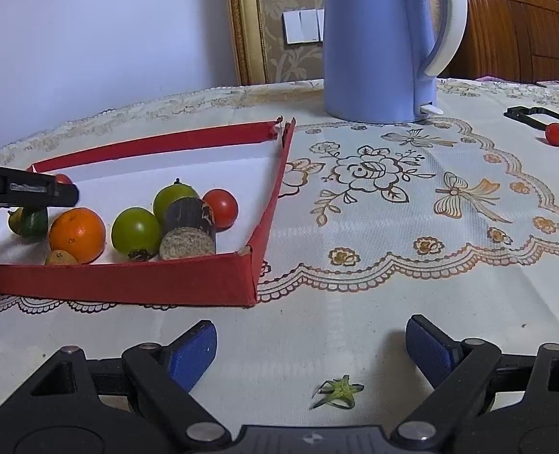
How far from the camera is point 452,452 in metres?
0.046

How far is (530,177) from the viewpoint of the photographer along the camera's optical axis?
255 mm

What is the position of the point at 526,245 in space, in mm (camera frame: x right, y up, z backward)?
(154, -10, -188)

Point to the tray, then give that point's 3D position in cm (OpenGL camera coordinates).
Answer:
[123,287], at (-8.5, -3.2, -18.1)

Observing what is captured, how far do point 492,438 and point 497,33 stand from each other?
1.119 m

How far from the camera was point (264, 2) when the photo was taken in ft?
2.517

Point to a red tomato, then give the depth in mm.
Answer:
(556, 133), 304 mm

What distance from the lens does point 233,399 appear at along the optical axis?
136mm

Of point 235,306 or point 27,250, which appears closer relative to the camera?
point 235,306

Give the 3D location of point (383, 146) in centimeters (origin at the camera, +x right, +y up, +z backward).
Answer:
(9.9, 7.9, -33.3)

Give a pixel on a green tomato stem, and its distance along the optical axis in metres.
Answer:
(339, 392), 0.133 metres

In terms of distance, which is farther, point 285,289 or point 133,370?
point 285,289

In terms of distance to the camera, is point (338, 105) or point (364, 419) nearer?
point (364, 419)

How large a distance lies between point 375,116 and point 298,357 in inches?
12.53

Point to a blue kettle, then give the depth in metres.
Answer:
(383, 25), 0.335 metres

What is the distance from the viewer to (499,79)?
817 millimetres

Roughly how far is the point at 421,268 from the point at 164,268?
13.5 cm

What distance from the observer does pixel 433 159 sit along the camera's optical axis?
0.295 metres

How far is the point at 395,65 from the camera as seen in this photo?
0.354 m

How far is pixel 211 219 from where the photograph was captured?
8.26 inches

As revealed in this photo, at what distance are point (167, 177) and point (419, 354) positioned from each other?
0.273 meters
